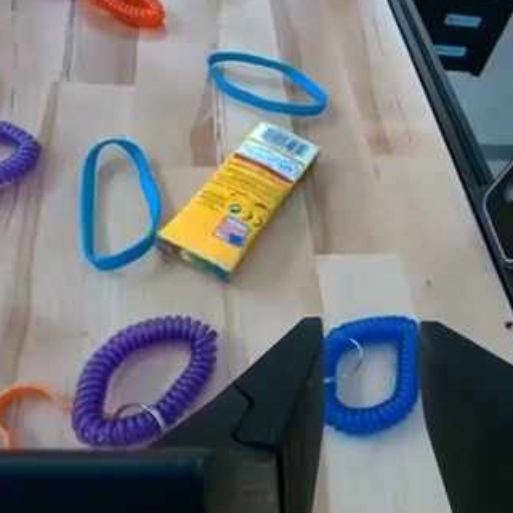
Fingertips: closer than 6 cm to the blue coil seen at column 367, row 374? Format: JSON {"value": false}
